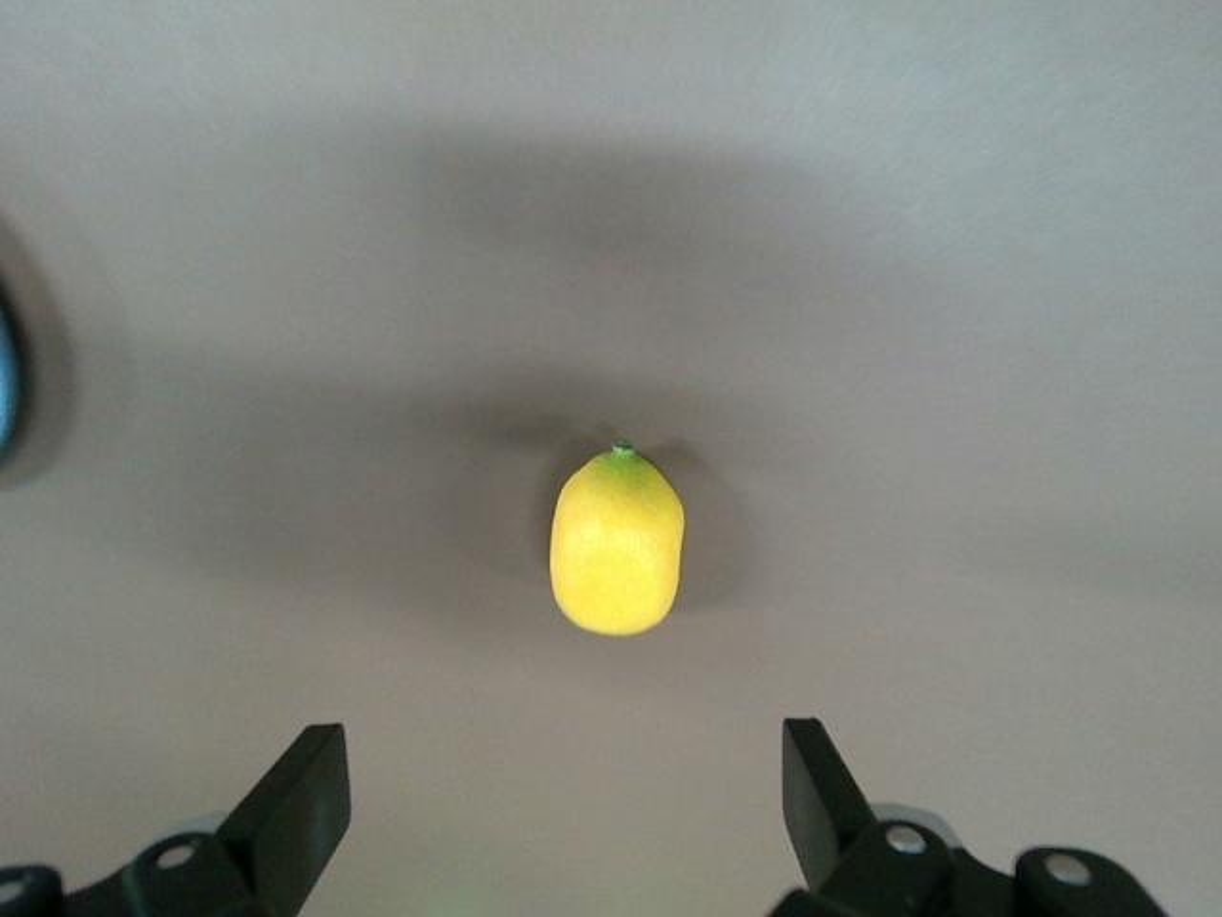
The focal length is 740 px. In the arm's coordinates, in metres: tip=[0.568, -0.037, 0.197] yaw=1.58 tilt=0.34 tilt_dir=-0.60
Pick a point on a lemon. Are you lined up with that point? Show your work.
Lemon: at (617, 526)
Spot straight below the gripper: (668, 434)
Gap right in the picture ≈ -0.013 m
Gap up in the picture ≈ -0.017 m
Picture right, in the arm's axes = (cos(yaw), sin(yaw)) = (cos(1.58), sin(1.58)) = (-0.009, 1.000)
Picture up, in the arm's axes = (-sin(yaw), cos(yaw)) = (-1.000, -0.009)
Move = gap right × picture right + gap up × picture up = -0.013 × (-0.009, 1.000) + (-0.017) × (-1.000, -0.009) = (0.017, -0.013) m
Goal = tip + move = (0.568, -0.037) + (0.017, -0.013) = (0.585, -0.050) m
Distance to move = √(0.017² + (-0.013)²) = 0.021 m
Lined up (within 0.02 m)? 0.021 ≥ 0.02, so no
